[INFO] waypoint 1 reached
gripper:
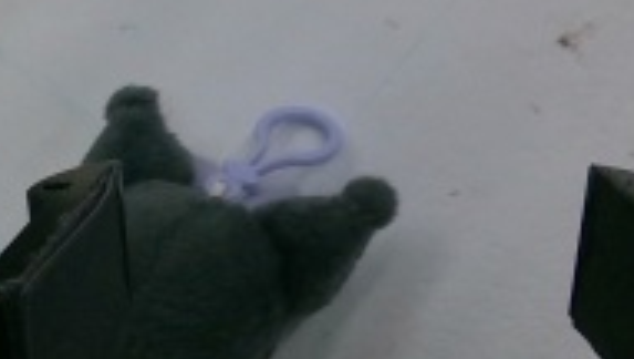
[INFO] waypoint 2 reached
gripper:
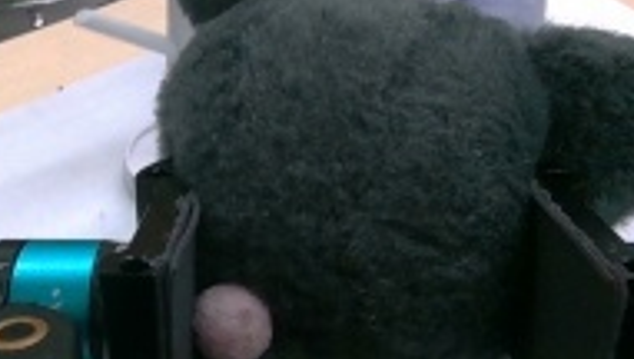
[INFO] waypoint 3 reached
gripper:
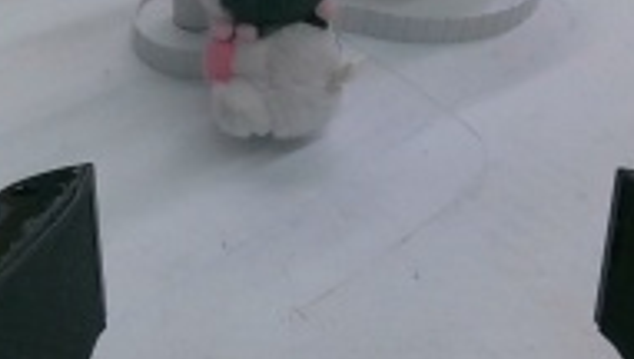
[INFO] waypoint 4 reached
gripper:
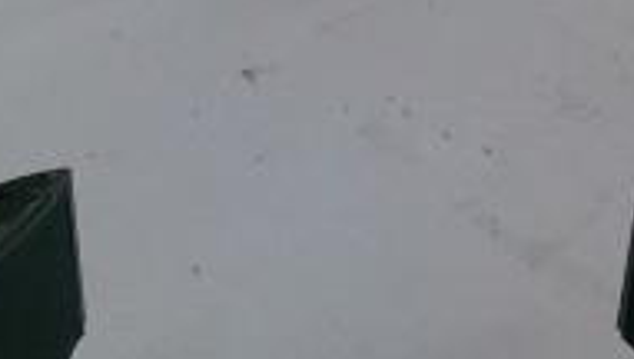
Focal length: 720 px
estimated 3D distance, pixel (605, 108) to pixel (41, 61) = 20.6 centimetres.
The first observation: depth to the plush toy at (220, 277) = 17.0 centimetres.
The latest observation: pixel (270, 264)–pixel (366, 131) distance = 6.4 centimetres.
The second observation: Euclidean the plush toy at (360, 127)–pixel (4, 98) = 36.7 centimetres.
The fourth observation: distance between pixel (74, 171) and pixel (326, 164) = 8.1 centimetres.
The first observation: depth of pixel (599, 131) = 22.5 centimetres.
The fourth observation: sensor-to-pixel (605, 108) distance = 26.0 centimetres.
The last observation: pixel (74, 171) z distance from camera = 22.6 centimetres.
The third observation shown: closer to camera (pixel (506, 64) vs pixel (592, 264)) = Pixel (592, 264).
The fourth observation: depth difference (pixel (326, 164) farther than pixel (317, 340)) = 4.4 centimetres.
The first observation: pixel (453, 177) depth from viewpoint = 22.4 centimetres.
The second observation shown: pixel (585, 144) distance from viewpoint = 9.1 centimetres.
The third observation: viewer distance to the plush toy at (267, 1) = 26.3 centimetres.
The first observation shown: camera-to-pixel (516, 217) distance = 21.7 centimetres.
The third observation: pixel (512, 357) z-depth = 24.7 centimetres.
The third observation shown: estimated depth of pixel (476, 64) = 35.9 centimetres.
